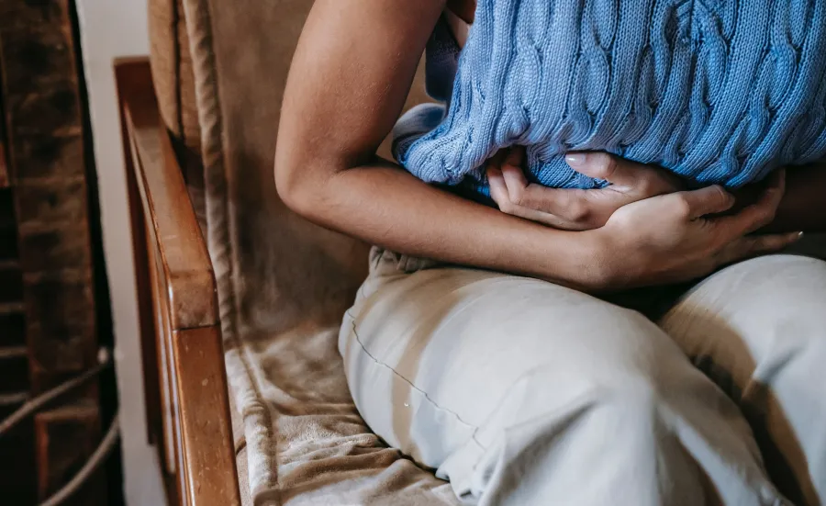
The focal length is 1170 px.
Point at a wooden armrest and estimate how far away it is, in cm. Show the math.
Pixel: (171, 217)
Opposite edges: (136, 95), (202, 325)
Size in pixels = √((202 − 136)² + (325 − 95)²) = 239 px
Physical size ≈ 20.0 cm
Distance from the camera = focal length × physical size ÷ size in pixels = 1170 × 20.0 ÷ 239 = 97.9 cm
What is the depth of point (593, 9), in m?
0.89
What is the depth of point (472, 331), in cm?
91.7
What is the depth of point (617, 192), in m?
0.99
